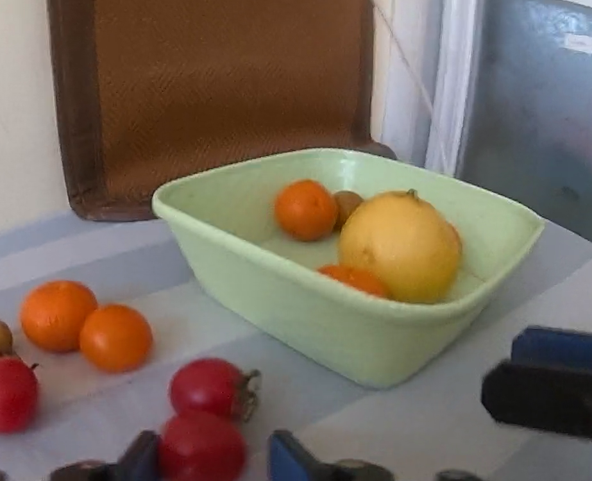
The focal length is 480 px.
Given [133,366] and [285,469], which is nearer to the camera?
[285,469]

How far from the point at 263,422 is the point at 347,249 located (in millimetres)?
97

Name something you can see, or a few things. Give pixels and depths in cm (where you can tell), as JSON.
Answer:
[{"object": "brown mat", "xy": [223, 52], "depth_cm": 43.4}, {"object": "big yellow citrus", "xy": [403, 247], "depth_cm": 22.2}, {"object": "red tomato", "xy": [202, 454], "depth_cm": 12.7}, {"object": "green tub", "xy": [185, 199]}]

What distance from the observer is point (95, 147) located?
38.9 centimetres

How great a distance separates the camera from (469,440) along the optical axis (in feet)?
0.574

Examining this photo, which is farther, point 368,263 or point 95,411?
point 368,263

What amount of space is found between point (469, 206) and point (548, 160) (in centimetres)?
31.0

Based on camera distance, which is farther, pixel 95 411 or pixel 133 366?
pixel 133 366

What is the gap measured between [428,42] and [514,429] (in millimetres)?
532

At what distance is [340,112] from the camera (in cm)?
57.7

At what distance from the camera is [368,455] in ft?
0.543

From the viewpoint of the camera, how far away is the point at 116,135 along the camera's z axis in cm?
39.7

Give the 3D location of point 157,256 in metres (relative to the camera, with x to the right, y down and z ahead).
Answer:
(-0.089, 0.009, 0.301)

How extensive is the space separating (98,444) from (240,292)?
9.7cm

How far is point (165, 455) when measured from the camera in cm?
12.6

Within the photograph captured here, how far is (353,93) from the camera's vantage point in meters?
0.582

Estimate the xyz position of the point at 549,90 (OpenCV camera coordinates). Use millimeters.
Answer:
(301, -188, 491)

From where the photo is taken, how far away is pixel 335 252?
0.306 metres
